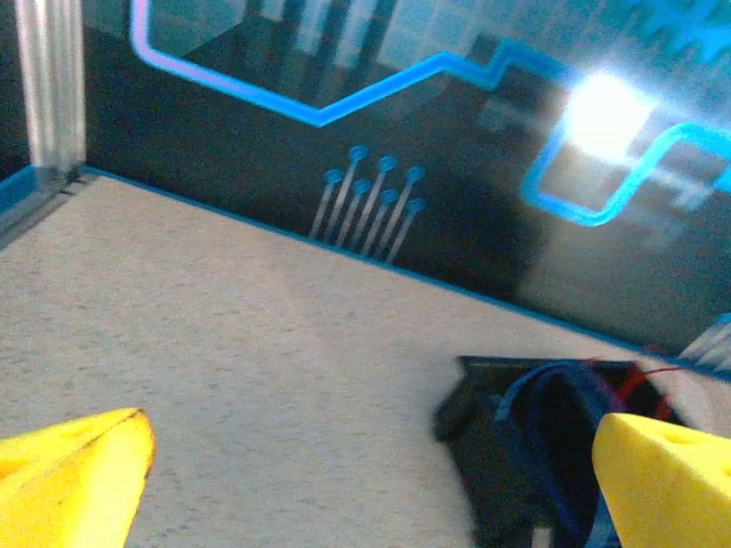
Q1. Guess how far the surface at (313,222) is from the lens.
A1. 592 mm.

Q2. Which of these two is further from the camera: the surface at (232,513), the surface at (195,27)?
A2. The surface at (195,27).

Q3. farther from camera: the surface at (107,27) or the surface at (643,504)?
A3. The surface at (107,27).

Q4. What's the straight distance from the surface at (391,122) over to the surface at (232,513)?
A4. 416 mm.

